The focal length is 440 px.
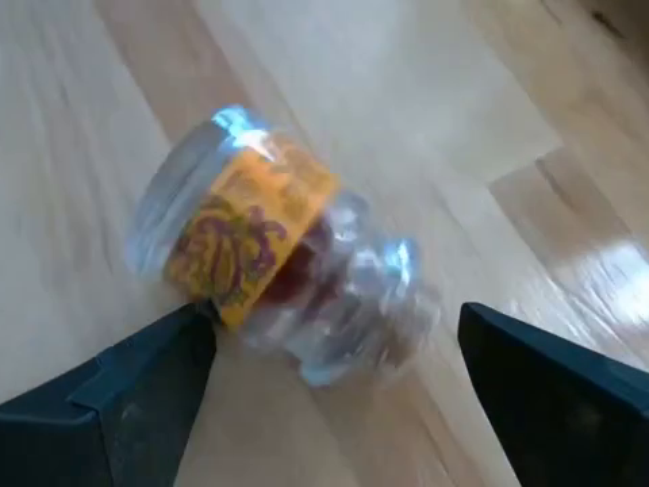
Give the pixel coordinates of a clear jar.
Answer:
(275, 290)

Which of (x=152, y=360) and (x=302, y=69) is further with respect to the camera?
(x=302, y=69)

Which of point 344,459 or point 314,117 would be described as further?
point 314,117

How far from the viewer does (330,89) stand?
0.399 ft

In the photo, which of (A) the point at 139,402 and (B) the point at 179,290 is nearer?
(A) the point at 139,402

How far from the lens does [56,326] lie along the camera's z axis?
0.082m

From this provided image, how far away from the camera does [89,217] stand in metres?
0.090

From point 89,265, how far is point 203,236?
0.091 feet

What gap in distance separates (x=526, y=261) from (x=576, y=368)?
0.198ft

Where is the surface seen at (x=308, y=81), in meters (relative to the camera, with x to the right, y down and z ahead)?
(-0.004, -0.044, 0.120)

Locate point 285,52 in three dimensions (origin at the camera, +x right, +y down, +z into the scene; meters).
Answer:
(-0.011, -0.052, 0.120)

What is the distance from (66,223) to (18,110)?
1.11 inches

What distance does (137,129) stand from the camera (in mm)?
99

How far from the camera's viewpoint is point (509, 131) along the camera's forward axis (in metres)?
0.142

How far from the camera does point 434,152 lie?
0.128m

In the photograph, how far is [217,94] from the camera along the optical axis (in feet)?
0.357

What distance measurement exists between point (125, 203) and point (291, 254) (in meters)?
0.041

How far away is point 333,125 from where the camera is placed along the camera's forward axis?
119mm
